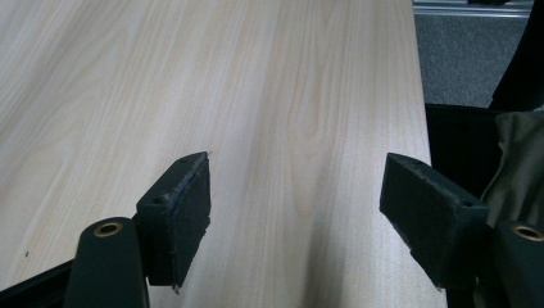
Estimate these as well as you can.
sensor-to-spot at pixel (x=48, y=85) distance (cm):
21.5
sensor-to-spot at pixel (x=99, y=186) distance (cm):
17.2
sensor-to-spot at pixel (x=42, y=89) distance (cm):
21.4
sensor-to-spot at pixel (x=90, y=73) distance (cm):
21.7
